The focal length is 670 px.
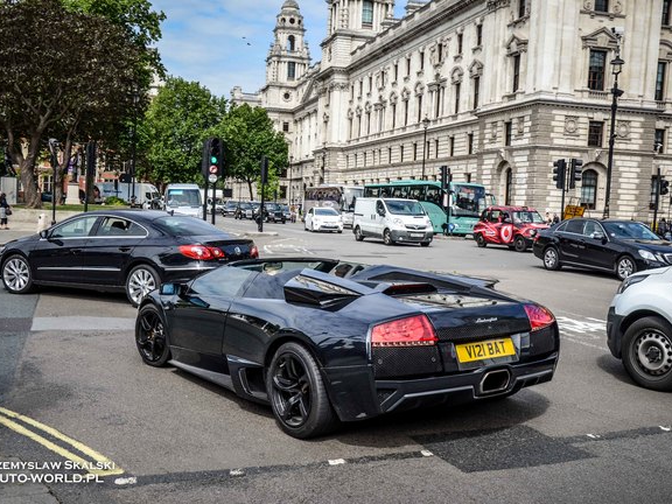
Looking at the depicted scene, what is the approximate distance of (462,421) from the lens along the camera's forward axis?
5.16 meters

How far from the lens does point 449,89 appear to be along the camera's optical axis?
63432mm

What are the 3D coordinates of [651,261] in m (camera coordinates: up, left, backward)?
(-0.24, -7.48, -15.96)

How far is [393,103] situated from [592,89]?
30.5 meters

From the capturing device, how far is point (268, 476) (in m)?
4.05

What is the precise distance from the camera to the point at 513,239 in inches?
1152

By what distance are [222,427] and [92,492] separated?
1295 millimetres

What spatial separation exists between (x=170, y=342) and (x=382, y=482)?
295 cm

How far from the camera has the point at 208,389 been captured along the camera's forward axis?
6063 mm

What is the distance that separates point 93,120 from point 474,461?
122ft

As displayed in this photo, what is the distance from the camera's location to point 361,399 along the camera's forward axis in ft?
14.3

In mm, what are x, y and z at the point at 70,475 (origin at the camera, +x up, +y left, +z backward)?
(-1329, 1578, -4017)

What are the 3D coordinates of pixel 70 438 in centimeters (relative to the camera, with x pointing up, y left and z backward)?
(-128, 183, -465)

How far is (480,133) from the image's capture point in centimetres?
5552

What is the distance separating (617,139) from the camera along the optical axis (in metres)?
49.0

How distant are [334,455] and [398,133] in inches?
2832

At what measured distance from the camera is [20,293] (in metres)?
11.4

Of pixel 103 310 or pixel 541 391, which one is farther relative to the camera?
pixel 103 310

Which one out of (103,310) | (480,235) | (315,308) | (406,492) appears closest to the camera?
(406,492)

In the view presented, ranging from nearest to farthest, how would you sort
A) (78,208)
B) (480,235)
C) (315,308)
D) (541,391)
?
(315,308)
(541,391)
(480,235)
(78,208)

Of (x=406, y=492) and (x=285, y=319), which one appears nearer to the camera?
(x=406, y=492)

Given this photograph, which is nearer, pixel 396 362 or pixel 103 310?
pixel 396 362

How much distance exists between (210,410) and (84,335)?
138 inches
